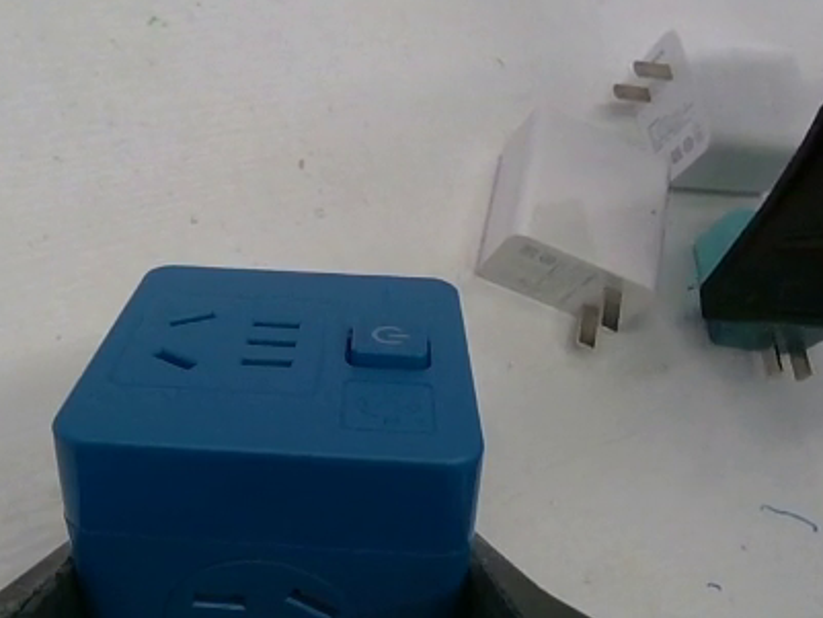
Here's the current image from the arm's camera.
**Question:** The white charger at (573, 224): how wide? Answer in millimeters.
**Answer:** 59

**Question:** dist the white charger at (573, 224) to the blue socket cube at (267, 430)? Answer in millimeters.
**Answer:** 181

